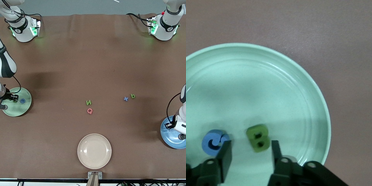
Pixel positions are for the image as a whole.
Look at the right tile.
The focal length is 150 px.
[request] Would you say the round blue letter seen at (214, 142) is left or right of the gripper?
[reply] left
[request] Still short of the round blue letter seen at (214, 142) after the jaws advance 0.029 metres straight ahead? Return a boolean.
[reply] false
